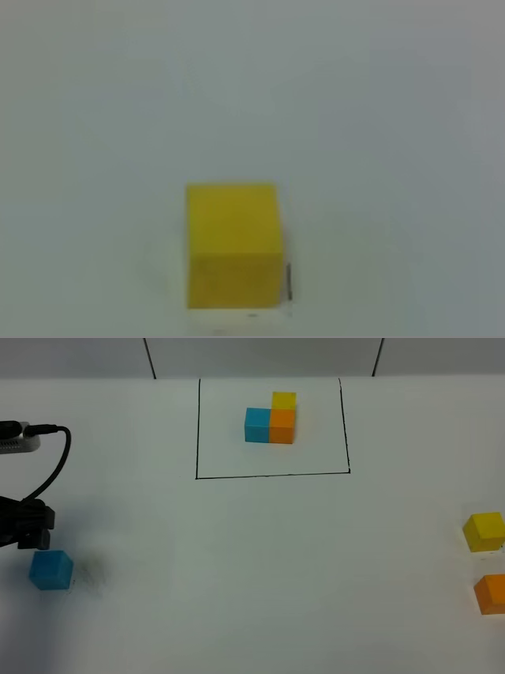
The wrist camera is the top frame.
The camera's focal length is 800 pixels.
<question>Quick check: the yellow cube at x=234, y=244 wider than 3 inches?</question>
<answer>No.</answer>
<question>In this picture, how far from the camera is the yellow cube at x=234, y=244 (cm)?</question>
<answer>40.7 centimetres.</answer>
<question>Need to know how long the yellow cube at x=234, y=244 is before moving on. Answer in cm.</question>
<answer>6.8 centimetres.</answer>
